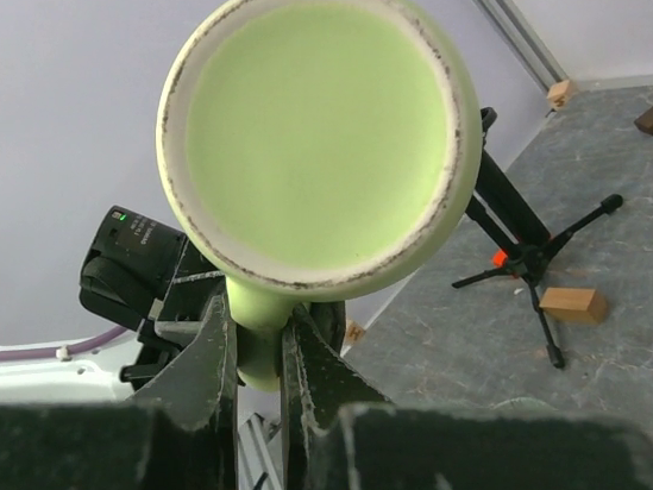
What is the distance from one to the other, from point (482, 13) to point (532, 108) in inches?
6.81

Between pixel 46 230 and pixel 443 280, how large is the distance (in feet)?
1.794

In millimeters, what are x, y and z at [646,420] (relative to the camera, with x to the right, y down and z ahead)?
(248, 138, 428)

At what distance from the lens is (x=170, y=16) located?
0.659 m

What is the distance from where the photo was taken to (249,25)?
0.090 m

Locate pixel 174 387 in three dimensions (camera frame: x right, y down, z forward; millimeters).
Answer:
(-25, 23, 81)

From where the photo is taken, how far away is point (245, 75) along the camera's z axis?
0.091 meters

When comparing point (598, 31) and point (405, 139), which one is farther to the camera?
point (598, 31)

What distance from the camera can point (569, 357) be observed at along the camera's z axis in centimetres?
51.2

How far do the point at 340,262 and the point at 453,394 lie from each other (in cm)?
52.9

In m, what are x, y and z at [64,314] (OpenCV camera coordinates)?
(-0.373, 0.099, 0.693)

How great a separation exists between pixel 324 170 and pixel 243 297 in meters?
0.035

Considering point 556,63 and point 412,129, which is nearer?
point 412,129

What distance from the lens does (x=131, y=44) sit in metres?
0.650

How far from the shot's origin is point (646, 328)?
0.479 m

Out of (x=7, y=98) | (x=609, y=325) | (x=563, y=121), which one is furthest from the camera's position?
(x=563, y=121)

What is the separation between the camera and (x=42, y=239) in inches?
26.17

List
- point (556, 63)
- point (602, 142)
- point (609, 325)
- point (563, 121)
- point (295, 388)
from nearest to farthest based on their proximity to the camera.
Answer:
1. point (295, 388)
2. point (609, 325)
3. point (602, 142)
4. point (563, 121)
5. point (556, 63)

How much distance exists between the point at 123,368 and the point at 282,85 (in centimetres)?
30.7

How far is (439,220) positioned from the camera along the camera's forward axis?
0.303ft

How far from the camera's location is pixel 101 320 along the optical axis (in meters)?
0.710

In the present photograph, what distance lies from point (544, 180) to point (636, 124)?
0.118 meters

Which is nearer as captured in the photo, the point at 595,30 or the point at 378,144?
the point at 378,144
